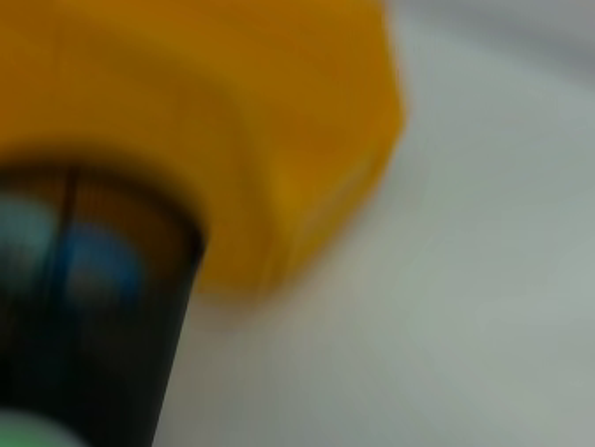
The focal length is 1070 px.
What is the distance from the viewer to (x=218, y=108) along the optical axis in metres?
0.426

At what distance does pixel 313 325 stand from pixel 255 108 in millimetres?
99

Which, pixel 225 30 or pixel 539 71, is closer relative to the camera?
pixel 225 30

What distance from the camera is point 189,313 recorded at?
445 mm

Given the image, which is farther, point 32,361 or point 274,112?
point 274,112

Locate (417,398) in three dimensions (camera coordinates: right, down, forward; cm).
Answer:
(4.8, 7.0, 43.9)

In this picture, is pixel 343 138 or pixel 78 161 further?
pixel 343 138

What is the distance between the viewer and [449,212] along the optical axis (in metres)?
0.558

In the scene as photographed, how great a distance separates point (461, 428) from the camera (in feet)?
1.417

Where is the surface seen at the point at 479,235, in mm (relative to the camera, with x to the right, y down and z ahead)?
(90, 6, 548)

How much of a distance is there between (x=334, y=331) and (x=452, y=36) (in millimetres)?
347

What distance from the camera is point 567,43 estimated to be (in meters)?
0.783

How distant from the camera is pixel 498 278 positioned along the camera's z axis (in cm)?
52.2

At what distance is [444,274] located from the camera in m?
0.513

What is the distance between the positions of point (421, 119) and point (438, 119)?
0.039 feet

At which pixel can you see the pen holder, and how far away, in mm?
(64, 318), 311 mm

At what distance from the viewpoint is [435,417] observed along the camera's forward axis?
1.420 feet

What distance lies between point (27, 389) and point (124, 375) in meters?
0.031
